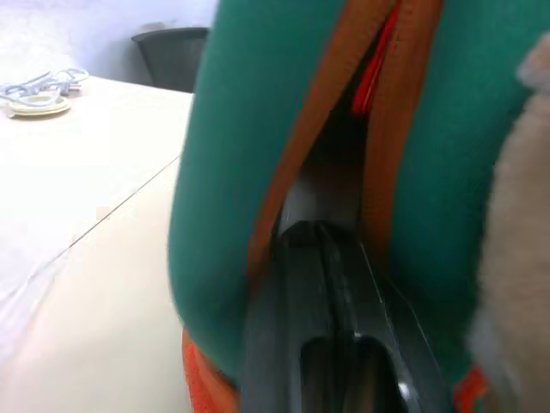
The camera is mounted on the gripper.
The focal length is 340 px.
The distance from the camera to the point at [114, 174] is 44.0 cm.
From the lens, the point at [27, 226] is about 33.9 cm away.
Between the point at [61, 94] and the point at [404, 114], the lens is nearest to the point at [404, 114].
The z-distance from the camera to the point at [76, 231] is 34.3 cm.
The photo places the point at [8, 216] at a depth of 34.9 cm.
Measured from the camera, the point at [200, 92] is 6.3 cm away.
